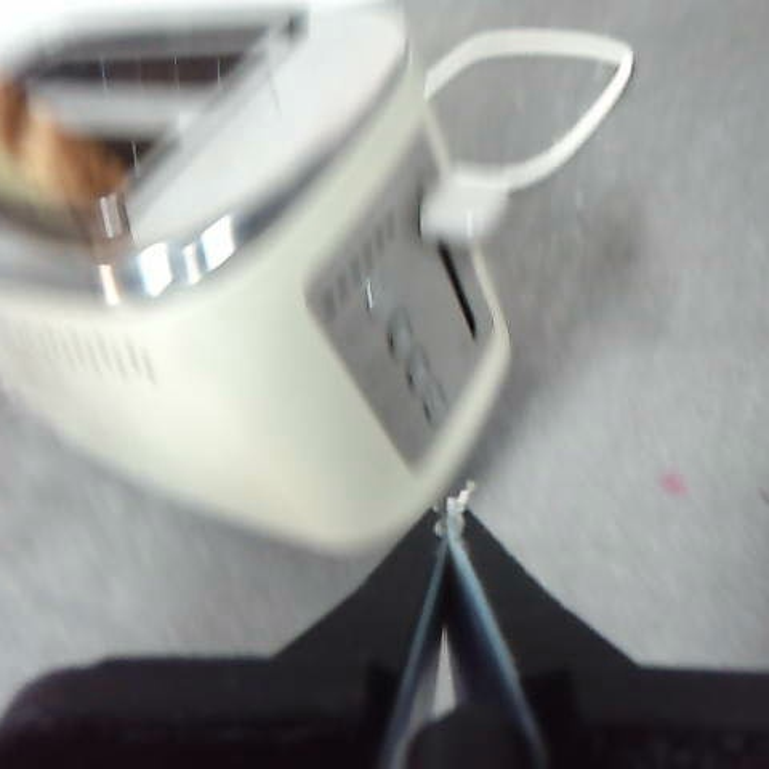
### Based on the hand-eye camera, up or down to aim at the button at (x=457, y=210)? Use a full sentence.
For the fingers to point right at the button at (x=457, y=210), the wrist-cam view says move up.

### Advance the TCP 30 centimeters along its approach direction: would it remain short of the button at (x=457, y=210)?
No.

